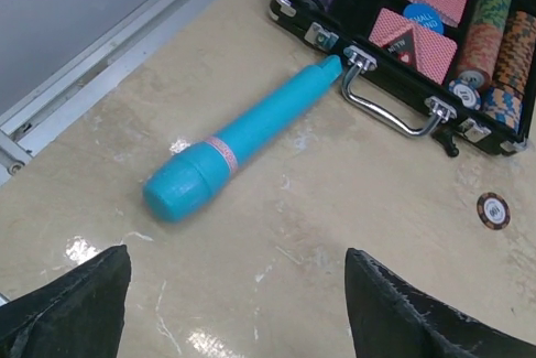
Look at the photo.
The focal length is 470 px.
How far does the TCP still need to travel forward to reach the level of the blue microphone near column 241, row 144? 19.6 centimetres.
